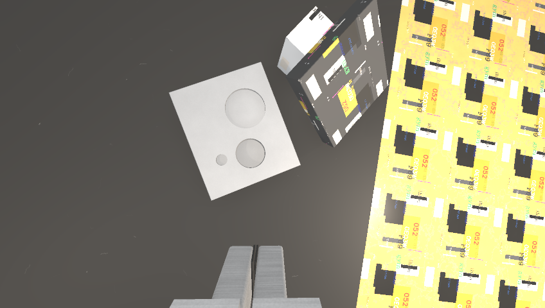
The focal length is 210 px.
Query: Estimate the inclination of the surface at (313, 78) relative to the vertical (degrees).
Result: 49°
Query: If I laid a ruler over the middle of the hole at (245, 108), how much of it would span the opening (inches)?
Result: 2 in
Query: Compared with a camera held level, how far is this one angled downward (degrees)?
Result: 84°
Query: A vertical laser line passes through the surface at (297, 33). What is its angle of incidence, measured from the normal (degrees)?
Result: 0°
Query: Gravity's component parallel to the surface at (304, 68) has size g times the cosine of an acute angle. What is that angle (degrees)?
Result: 42°
